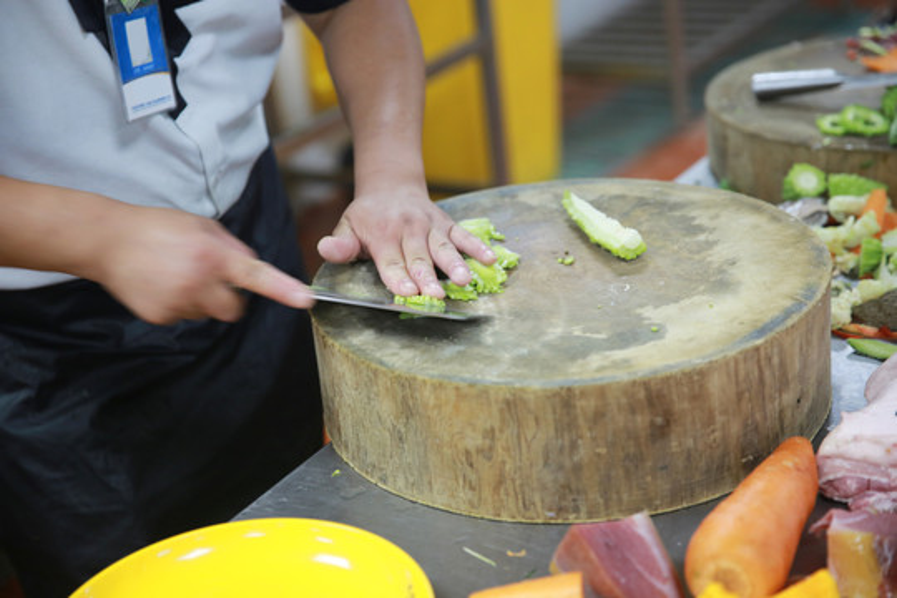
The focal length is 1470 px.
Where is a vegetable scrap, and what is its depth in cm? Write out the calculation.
Pixel: (603, 228)
Edge pixels: (562, 200), (640, 254)
Size in the image = √((640 − 562)² + (254 − 200)²) = 95 px
Real size ≈ 9.0 cm
Distance from the camera = focal length × real size ÷ size in the image = 1470 × 9.0 ÷ 95 = 139.3 cm
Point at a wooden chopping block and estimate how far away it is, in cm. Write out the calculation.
Pixel: (587, 359)
Edge pixels: (328, 419), (826, 304)
Size in the image = √((826 − 328)² + (419 − 304)²) = 511 px
Real size ≈ 42.7 cm
Distance from the camera = focal length × real size ÷ size in the image = 1470 × 42.7 ÷ 511 = 122.8 cm
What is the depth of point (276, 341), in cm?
160.2
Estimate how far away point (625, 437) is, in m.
1.190
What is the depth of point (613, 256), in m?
1.377
